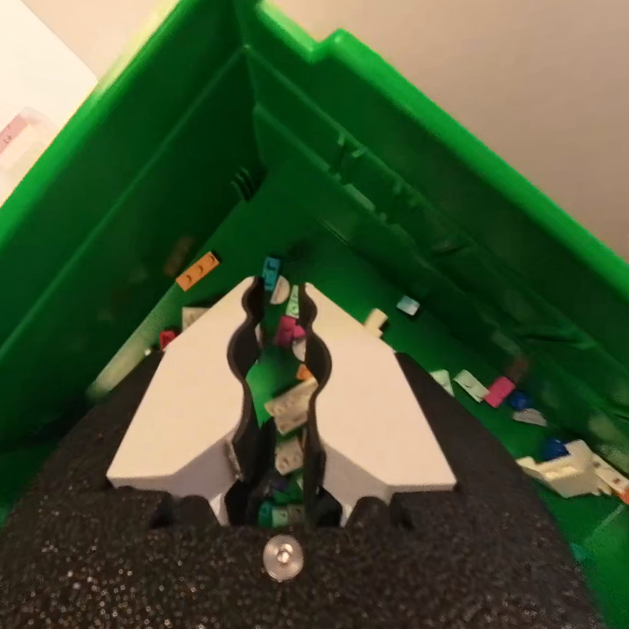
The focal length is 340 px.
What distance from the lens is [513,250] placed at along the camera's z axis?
0.329 ft

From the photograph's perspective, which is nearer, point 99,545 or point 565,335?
point 99,545

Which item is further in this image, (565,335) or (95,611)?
(565,335)

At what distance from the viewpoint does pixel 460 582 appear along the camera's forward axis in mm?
49

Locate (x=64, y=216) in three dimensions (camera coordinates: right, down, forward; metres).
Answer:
(-0.067, -0.026, 0.084)

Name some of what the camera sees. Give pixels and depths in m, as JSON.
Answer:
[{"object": "green bin", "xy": [146, 160], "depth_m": 0.096}, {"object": "pink sticker", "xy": [7, 134], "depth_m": 0.165}]

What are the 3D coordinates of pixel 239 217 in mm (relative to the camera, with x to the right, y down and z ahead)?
(-42, -52, 178)

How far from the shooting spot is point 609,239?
19.8 centimetres

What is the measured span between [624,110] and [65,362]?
0.30 metres

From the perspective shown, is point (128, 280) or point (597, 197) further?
point (597, 197)

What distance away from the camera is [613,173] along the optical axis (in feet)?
0.64

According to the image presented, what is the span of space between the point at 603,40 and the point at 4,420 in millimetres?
335

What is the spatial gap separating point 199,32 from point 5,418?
0.15m

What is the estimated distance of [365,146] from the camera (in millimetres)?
102

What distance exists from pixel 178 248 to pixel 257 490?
134 millimetres

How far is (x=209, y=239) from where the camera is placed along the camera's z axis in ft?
0.58

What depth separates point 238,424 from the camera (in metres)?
0.07

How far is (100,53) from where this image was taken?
6.76 inches
